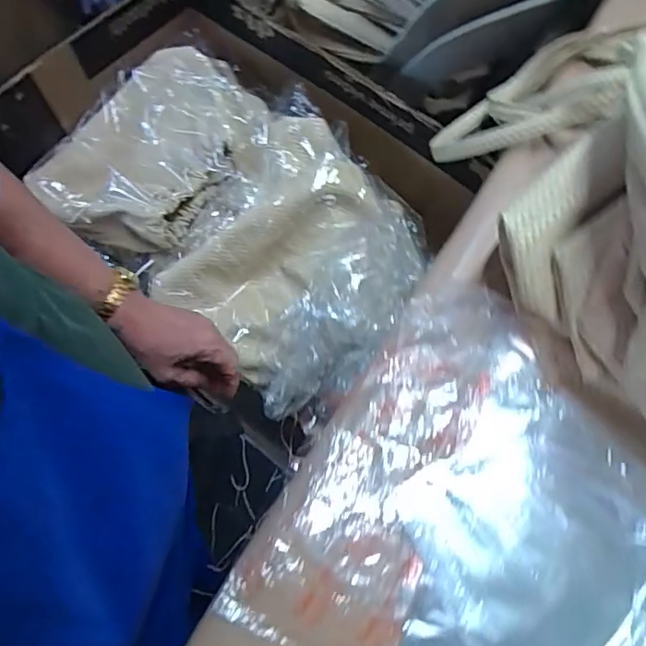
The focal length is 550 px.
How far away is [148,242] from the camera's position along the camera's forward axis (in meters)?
0.718

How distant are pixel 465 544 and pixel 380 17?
73.8cm

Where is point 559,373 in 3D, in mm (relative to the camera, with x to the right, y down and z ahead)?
(188, 40, 434)

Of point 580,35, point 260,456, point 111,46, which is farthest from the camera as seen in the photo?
point 111,46

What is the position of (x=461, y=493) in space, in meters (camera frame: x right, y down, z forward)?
(0.105, 0.128, 0.413)

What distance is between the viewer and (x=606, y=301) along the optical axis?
1.188 feet

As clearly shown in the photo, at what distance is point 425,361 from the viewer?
0.448 m

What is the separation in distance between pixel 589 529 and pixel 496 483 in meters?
0.070

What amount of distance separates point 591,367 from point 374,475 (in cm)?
17.5

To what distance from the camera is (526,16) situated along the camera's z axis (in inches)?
25.59

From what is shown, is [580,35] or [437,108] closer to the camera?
[580,35]

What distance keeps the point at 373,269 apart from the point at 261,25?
0.432 meters

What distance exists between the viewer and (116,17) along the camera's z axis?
2.640ft

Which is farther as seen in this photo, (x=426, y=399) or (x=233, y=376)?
(x=233, y=376)

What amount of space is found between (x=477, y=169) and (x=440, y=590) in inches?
21.08

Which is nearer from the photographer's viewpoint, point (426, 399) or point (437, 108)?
point (426, 399)

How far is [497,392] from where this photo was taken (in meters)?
0.436

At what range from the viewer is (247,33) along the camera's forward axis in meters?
0.846

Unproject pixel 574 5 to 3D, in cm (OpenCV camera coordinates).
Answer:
(30.8, -38.9, 67.0)

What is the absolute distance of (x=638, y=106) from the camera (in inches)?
13.00

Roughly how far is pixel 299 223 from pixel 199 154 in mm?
170

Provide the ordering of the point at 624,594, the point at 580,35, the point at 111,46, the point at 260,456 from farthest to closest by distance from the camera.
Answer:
1. the point at 111,46
2. the point at 580,35
3. the point at 260,456
4. the point at 624,594

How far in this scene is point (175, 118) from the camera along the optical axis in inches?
27.42
